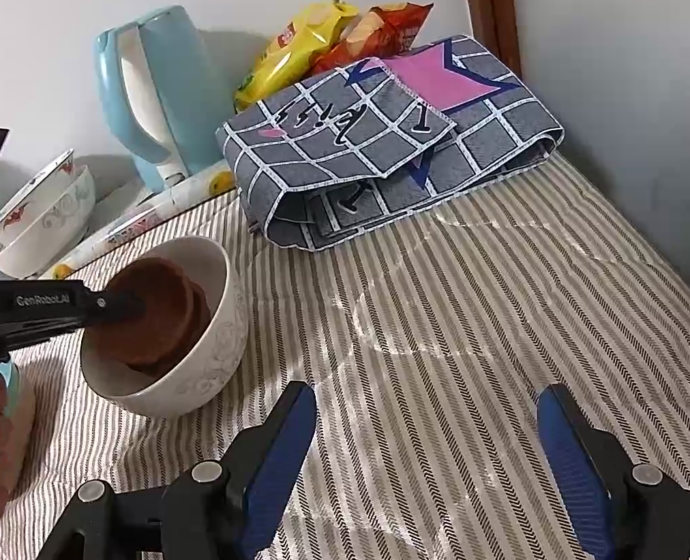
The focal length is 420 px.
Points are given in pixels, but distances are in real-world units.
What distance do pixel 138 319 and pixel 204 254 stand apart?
6.1 centimetres

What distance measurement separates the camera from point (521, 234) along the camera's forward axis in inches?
10.42

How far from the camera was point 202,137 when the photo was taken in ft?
1.407

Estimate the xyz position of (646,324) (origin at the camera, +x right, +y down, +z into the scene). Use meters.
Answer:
(0.165, 0.025, 0.188)

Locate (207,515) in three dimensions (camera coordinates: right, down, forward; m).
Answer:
(-0.028, 0.044, 0.068)

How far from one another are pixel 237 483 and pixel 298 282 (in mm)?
224

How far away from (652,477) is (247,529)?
3.11 inches

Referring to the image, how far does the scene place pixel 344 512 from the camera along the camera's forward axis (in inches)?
7.13

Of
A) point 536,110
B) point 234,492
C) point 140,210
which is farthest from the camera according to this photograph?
point 140,210

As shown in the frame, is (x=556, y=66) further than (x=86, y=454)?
Yes

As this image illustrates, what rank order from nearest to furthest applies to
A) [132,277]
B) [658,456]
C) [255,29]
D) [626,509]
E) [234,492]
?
[626,509] → [234,492] → [658,456] → [132,277] → [255,29]

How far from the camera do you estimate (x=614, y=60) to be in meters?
0.314

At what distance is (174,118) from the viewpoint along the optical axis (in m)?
0.402

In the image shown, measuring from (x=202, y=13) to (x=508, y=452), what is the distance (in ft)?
1.924

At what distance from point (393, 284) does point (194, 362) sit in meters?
0.132

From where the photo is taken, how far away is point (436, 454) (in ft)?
0.611

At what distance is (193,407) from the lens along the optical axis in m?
0.223

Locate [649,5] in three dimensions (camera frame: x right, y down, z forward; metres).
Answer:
(0.243, -0.240, 0.228)

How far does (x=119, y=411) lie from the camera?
273mm

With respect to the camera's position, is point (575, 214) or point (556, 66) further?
point (556, 66)

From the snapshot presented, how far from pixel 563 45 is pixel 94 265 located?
0.607 meters

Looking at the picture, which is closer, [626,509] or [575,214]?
[626,509]

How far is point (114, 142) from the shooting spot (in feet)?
1.781
